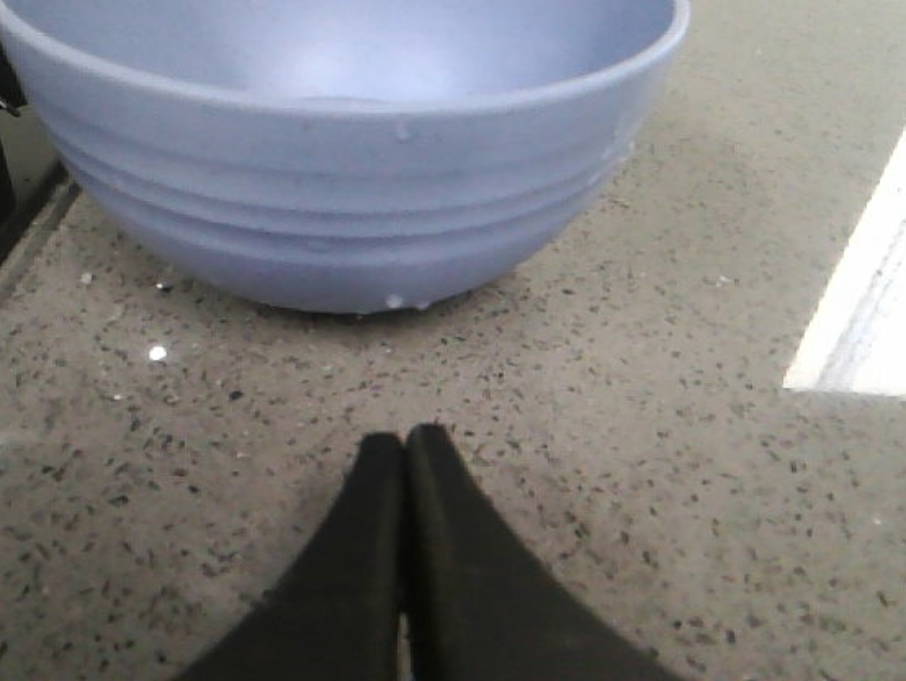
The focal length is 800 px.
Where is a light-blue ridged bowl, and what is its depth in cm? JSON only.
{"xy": [337, 108], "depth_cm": 11.9}
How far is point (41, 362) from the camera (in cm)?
17.7
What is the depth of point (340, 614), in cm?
7.0
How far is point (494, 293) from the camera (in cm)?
20.8
